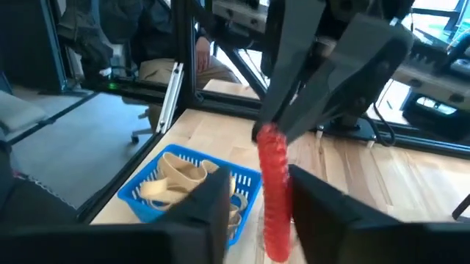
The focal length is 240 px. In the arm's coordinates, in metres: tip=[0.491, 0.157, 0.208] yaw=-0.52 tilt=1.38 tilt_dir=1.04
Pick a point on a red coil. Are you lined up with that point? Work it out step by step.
Red coil: pixel (275, 194)
Where the gripper would land if lowered vertically: (262, 172)
Gap right in the picture ~ 0.003 m
Gap up in the picture ~ -0.018 m
Picture right, in the arm's axes = (cos(yaw), sin(yaw)) = (cos(-0.52), sin(-0.52)) = (0.868, -0.497)
Picture up, in the arm's axes = (-sin(yaw), cos(yaw)) = (0.497, 0.868)
Move = gap right * picture right + gap up * picture up = 0.003 * (0.868, -0.497) + (-0.018) * (0.497, 0.868) = (-0.006, -0.017) m
Goal = tip + move = (0.491, 0.157) + (-0.006, -0.017) = (0.485, 0.140) m
Distance to move = sqrt((-0.006)**2 + (-0.017)**2) = 0.018 m
Lined up (within 0.02 m)? 0.018 < 0.02, so yes
